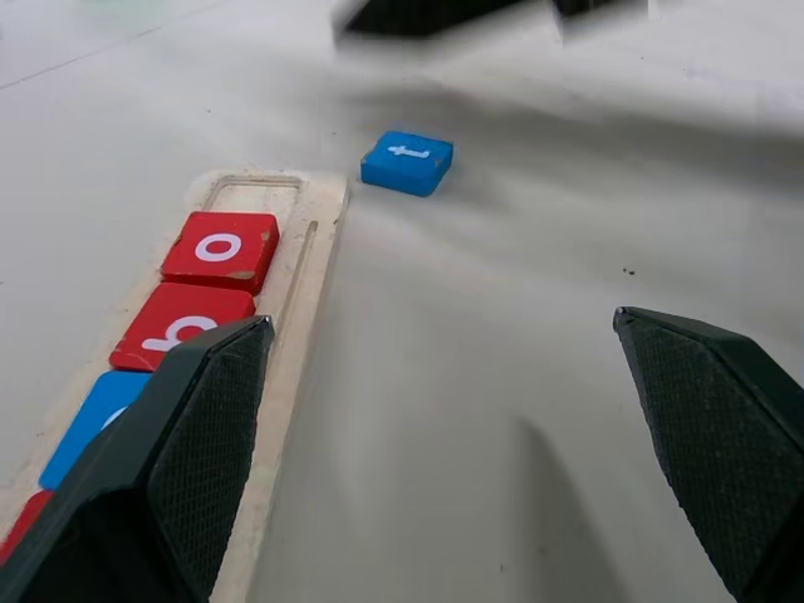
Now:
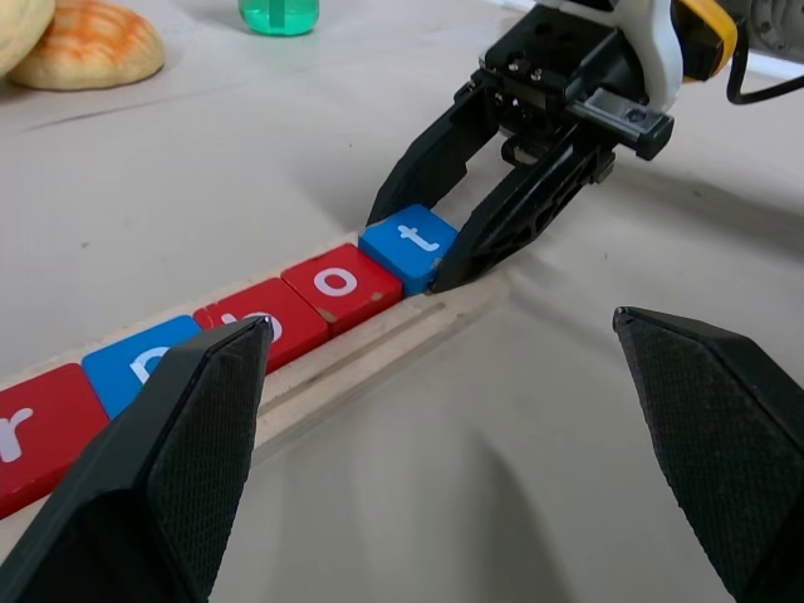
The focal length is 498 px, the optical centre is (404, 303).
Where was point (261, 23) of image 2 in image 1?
out of view
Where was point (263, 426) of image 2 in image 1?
hidden
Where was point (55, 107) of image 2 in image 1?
out of view
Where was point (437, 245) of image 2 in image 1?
moved
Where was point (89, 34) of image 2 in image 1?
out of view
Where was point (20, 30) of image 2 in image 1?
out of view
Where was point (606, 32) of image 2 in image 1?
out of view
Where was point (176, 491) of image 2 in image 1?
on the gripper
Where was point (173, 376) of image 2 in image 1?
on the gripper
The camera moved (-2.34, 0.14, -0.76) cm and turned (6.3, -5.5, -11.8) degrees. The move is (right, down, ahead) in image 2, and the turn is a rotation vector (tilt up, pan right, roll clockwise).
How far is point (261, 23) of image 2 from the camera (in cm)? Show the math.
In image 1: out of view, so can't triangulate
Estimated depth ≈ 40.4 cm
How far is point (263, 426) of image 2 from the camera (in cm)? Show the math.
In image 1: hidden, so can't triangulate
Estimated depth ≈ 13.2 cm
